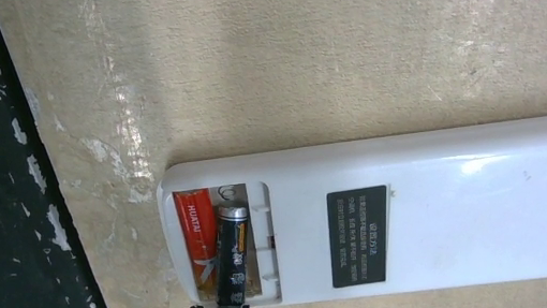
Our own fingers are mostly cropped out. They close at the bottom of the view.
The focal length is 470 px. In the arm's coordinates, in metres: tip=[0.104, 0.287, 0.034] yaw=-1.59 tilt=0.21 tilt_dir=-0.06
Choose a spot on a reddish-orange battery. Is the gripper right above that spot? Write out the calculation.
Reddish-orange battery: at (193, 200)
Spot straight below the gripper: (223, 304)
Error right in the image ≈ -0.009 m
Error up in the image ≈ 0.033 m
Image right, in the arm's axes = (cos(yaw), sin(yaw)) = (cos(-1.59), sin(-1.59)) = (-0.019, -1.000)
Image up, in the arm's axes = (-sin(yaw), cos(yaw)) = (1.000, -0.019)
Move = error right × image right + error up × image up = -0.009 × (-0.019, -1.000) + 0.033 × (1.000, -0.019) = (0.033, 0.008) m
Goal = tip + move = (0.104, 0.287) + (0.033, 0.008) = (0.137, 0.295) m
Distance to move = √(0.033² + 0.008²) = 0.034 m
Lined up (within 0.02 m)? 0.034 ≥ 0.02, so no
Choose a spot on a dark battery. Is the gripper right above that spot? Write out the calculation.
Dark battery: at (232, 213)
Spot straight below the gripper: (223, 304)
Error right in the image ≈ 0.003 m
Error up in the image ≈ 0.029 m
Image right, in the arm's axes = (cos(yaw), sin(yaw)) = (cos(-1.59), sin(-1.59)) = (-0.019, -1.000)
Image up, in the arm's axes = (-sin(yaw), cos(yaw)) = (1.000, -0.019)
Move = error right × image right + error up × image up = 0.003 × (-0.019, -1.000) + 0.029 × (1.000, -0.019) = (0.029, -0.004) m
Goal = tip + move = (0.104, 0.287) + (0.029, -0.004) = (0.133, 0.283) m
Distance to move = √(0.029² + (-0.004)²) = 0.029 m
Lined up (within 0.02 m)? 0.029 ≥ 0.02, so no
